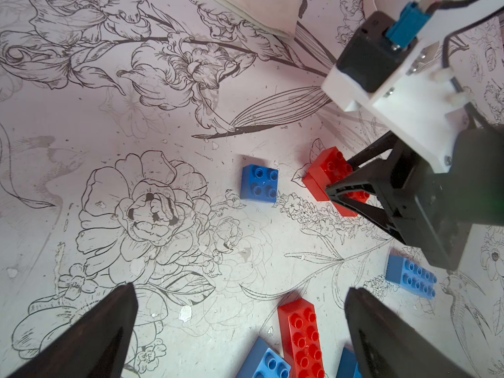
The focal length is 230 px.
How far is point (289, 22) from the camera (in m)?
0.279
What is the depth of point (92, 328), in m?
0.070
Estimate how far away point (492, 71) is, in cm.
50.2
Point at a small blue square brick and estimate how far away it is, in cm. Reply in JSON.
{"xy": [258, 188], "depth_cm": 21.6}
